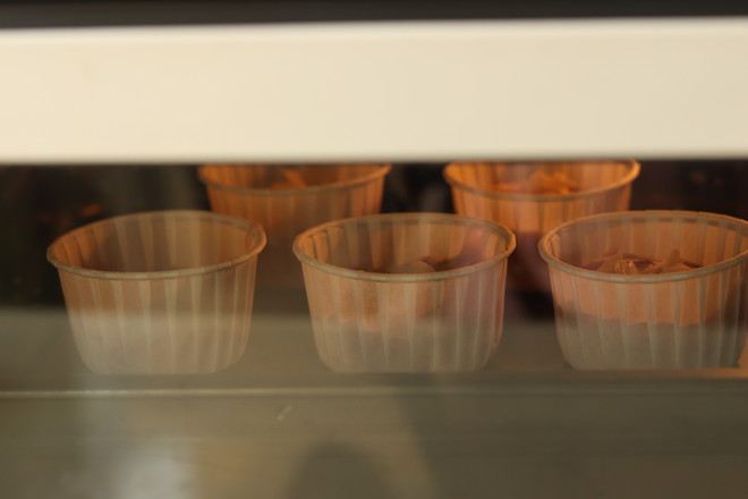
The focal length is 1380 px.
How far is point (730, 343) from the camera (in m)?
0.438
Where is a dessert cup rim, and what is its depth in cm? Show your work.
Pixel: (405, 276)
Endpoints: (294, 253), (516, 246)
Size in the image = sqrt((516 - 294)**2 + (253 - 246)**2) = 222 px
True size ~ 7.0 cm
Distance from the camera = focal length * true size / size in the image = 1380 * 7.0 / 222 = 43.5 cm
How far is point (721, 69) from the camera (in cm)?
31.6
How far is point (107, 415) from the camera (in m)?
0.441
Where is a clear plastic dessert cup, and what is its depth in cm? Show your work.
Pixel: (405, 290)
Endpoints: (307, 293), (502, 290)
Size in the image = sqrt((502 - 307)**2 + (293 - 290)**2) = 195 px
True size ~ 6.2 cm
Distance from the camera = focal length * true size / size in the image = 1380 * 6.2 / 195 = 43.9 cm
